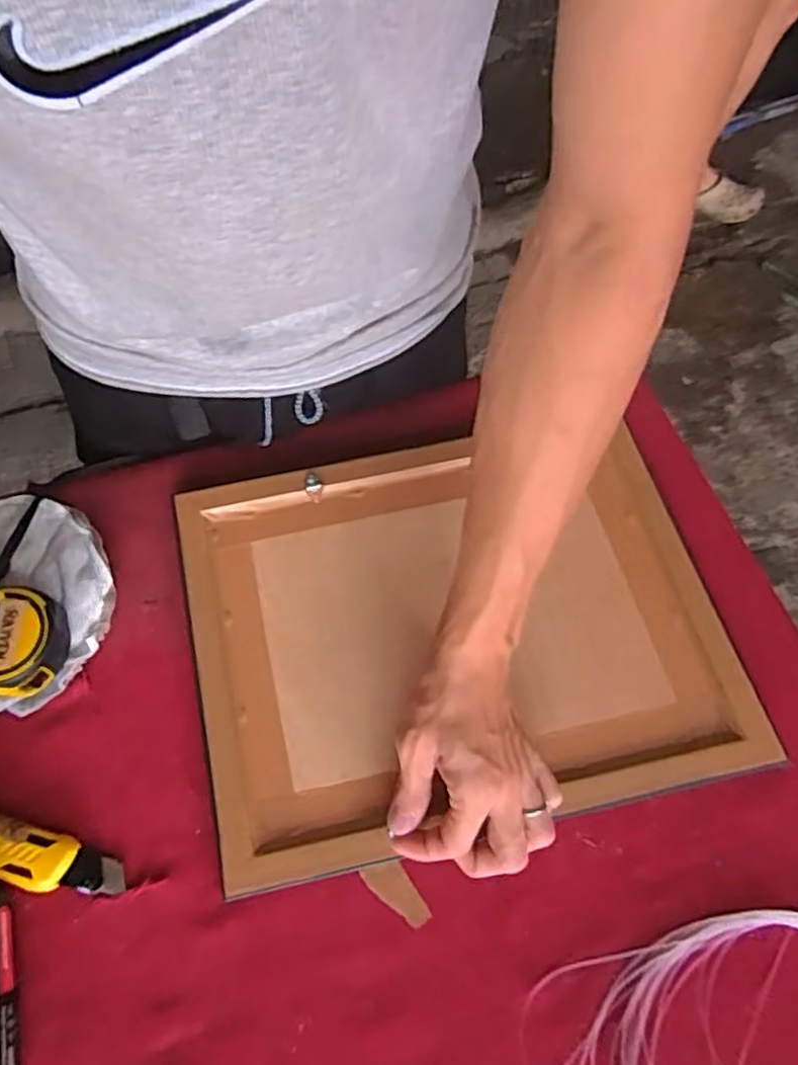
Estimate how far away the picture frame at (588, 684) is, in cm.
47.5
